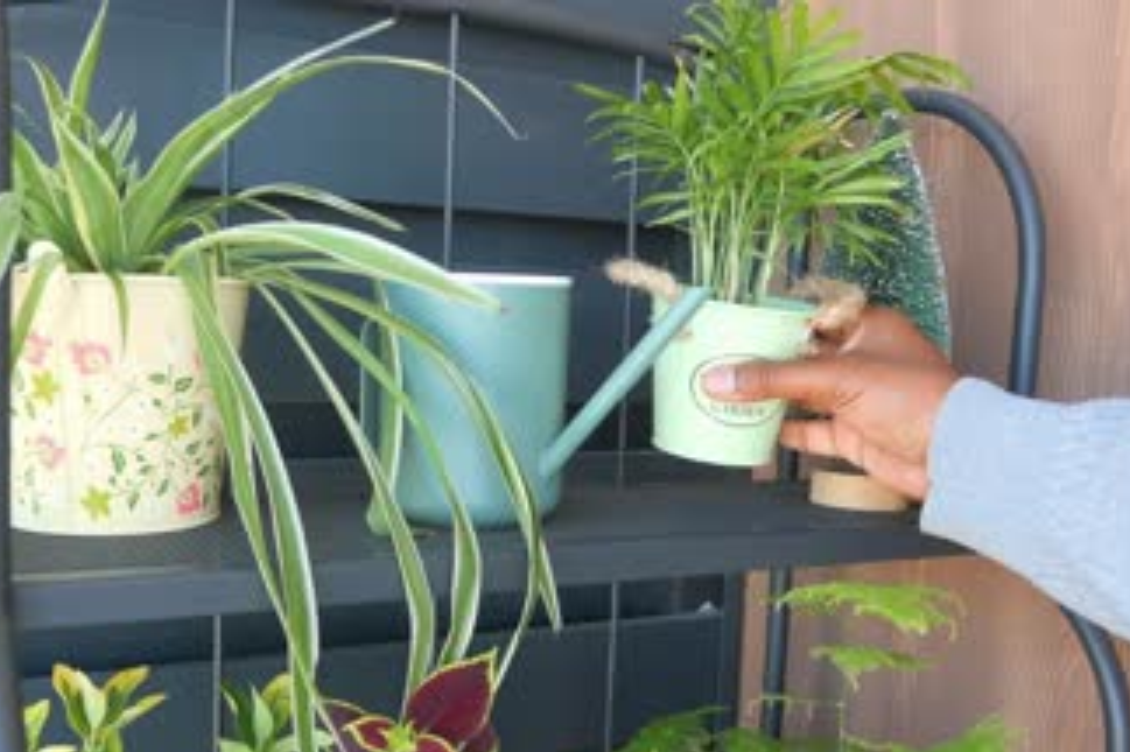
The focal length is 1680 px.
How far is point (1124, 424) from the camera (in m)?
0.941
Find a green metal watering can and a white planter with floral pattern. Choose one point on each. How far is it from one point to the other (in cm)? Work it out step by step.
Green metal watering can: at (509, 386), depth ≈ 93.4 cm
White planter with floral pattern: at (117, 410), depth ≈ 83.6 cm
Offset across the image ≈ 19.7 cm
Depth offset = 93.4 − 83.6 = 9.8 cm
Total distance = √(offset across the image² + depth offset²) = √(19.7² + 9.8²) = 22.0 cm
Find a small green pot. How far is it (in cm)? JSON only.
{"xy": [718, 348], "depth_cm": 100.3}
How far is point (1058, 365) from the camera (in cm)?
119.6
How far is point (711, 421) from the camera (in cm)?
101.3
